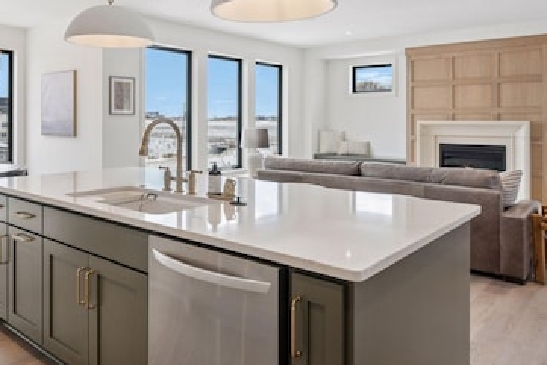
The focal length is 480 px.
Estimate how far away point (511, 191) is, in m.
3.898
